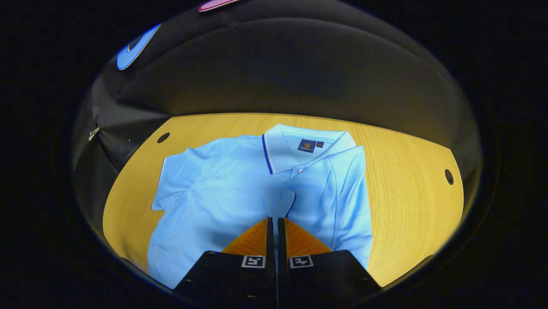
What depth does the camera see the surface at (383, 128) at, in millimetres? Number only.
251
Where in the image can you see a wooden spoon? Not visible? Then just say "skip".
skip
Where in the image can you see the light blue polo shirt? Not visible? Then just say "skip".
(222, 189)
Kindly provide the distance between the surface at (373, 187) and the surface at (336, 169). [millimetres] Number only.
68
